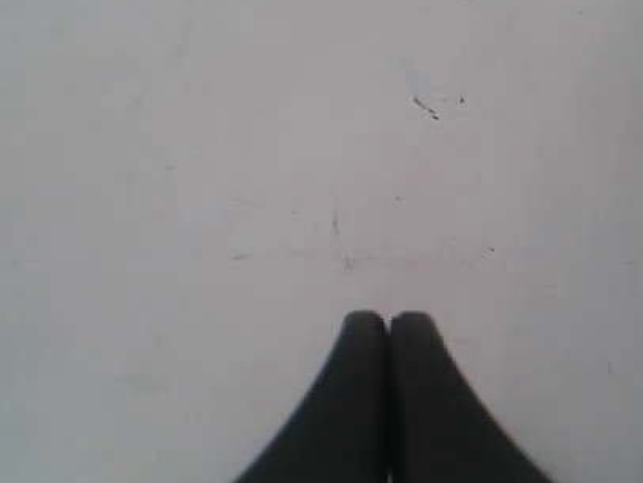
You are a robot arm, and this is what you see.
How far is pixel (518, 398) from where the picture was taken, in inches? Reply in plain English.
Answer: Pixel (518, 398) has a depth from the camera of 10.1 in.
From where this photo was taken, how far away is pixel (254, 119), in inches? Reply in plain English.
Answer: Pixel (254, 119) has a depth from the camera of 12.8 in.
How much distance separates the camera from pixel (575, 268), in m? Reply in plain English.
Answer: In camera coordinates, pixel (575, 268) has a depth of 0.295 m.
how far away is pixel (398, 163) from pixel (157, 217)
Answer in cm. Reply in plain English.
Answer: distance from pixel (157, 217) to pixel (398, 163) is roughly 9.8 cm
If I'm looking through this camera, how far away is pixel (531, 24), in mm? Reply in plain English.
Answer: The distance from the camera to pixel (531, 24) is 374 mm.
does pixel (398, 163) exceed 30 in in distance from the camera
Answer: No
